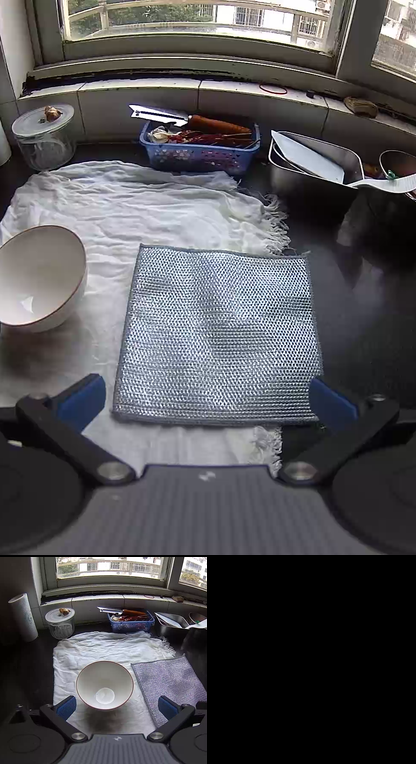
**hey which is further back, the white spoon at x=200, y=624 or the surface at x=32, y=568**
the white spoon at x=200, y=624

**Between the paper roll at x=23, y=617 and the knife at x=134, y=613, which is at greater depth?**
the knife

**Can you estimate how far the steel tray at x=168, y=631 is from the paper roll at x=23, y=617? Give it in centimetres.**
49.9 centimetres

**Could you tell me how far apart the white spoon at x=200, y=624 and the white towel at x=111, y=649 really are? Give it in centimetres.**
35.0 centimetres

